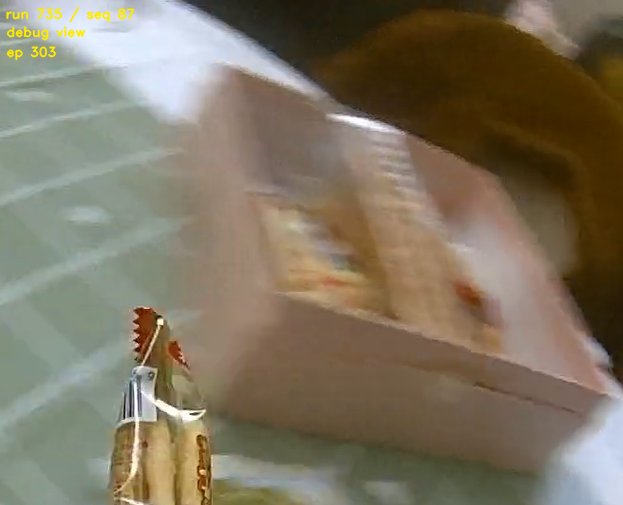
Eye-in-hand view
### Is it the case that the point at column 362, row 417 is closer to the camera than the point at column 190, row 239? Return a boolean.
True

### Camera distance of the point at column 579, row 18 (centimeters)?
Approx. 429.7 cm.

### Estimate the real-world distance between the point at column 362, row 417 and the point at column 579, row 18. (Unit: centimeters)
Approx. 468.1 cm.

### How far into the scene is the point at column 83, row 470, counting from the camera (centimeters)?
Approx. 22.9 cm.

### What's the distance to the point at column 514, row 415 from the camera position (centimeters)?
Approx. 32.0 cm.

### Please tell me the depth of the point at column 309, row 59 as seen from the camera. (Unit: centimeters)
Approx. 226.3 cm.

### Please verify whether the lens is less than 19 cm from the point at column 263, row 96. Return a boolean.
False

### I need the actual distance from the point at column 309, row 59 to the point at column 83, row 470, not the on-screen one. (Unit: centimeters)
Approx. 215.5 cm.

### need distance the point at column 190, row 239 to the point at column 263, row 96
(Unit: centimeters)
Approx. 10.5 cm.

